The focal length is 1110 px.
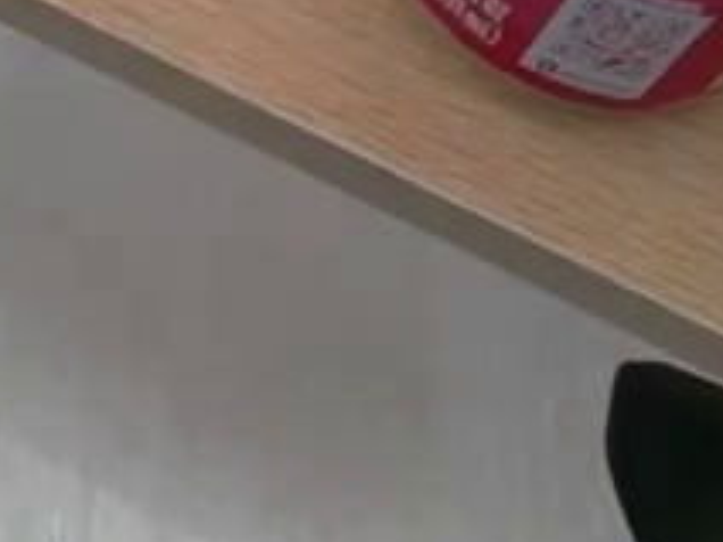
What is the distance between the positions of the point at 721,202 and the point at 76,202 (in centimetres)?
18.5

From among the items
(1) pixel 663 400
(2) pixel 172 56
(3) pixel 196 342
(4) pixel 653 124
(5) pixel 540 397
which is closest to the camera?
(1) pixel 663 400

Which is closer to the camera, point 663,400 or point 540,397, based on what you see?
point 663,400

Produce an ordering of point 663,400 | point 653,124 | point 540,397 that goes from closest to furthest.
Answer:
point 663,400 < point 653,124 < point 540,397

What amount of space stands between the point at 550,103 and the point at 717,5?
1.26 inches

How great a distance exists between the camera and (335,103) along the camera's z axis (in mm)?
167

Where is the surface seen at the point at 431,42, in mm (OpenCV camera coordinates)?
(10, -35, 176)

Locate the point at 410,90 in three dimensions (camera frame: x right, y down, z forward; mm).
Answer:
(7, -27, 171)

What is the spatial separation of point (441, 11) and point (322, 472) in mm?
160

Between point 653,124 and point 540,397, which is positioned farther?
point 540,397

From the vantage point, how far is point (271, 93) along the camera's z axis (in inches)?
6.46

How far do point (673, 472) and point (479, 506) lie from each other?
20.6 centimetres

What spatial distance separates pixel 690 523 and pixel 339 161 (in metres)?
0.080

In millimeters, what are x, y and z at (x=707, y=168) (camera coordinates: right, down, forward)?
(51, -16, 181)

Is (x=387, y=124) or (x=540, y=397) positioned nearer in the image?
(x=387, y=124)

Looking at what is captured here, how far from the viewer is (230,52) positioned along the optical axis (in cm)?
16.5

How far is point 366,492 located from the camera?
301 millimetres

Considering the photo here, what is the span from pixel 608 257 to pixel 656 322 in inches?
0.48

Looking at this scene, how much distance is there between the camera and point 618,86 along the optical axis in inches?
6.64

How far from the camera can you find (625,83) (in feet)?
0.550

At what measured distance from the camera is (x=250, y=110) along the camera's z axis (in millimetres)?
164

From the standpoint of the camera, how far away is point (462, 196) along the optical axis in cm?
16.7

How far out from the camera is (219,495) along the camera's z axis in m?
0.288
